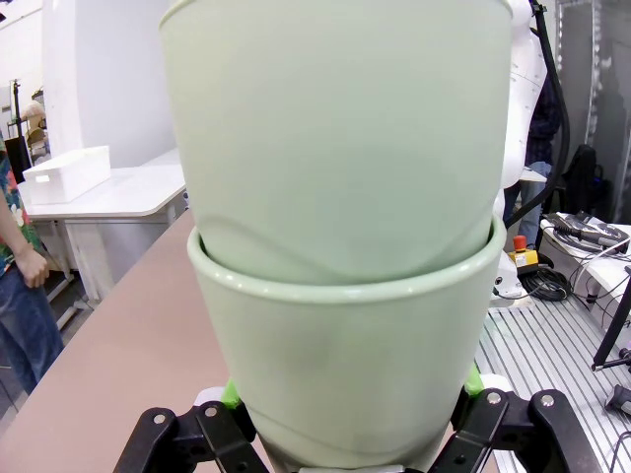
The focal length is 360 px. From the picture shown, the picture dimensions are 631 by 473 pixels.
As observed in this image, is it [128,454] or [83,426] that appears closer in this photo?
[128,454]

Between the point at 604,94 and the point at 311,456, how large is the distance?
3.587m

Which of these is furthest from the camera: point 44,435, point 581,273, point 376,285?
point 581,273

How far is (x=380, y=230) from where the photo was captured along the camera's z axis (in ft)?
0.200

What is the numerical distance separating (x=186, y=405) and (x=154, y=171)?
1.348m

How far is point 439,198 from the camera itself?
0.199ft

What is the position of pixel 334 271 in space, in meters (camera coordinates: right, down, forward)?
(0.003, 0.005, 0.064)

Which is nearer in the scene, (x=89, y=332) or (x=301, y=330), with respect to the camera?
(x=301, y=330)

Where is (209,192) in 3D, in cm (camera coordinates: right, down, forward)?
(-2.0, -1.0, 6.6)

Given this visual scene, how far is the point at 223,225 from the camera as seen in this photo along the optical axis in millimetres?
68

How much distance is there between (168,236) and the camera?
830 millimetres

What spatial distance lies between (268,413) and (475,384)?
0.208 feet

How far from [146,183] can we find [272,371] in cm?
144.2

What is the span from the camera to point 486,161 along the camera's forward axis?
6.2 cm

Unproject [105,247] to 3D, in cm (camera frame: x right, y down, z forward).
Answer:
(-121.7, 2.8, 181.4)

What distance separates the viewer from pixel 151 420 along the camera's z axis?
0.085m

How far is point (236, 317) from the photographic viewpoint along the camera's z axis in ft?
0.237

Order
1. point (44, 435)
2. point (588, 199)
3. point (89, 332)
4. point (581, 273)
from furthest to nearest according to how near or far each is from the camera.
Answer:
point (588, 199) > point (581, 273) > point (89, 332) > point (44, 435)

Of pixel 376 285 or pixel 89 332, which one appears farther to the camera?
pixel 89 332

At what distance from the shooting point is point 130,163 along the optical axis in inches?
84.13

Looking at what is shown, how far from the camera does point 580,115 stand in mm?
2617

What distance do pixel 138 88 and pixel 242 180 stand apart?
8.621 feet

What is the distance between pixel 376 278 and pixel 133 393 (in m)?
0.456
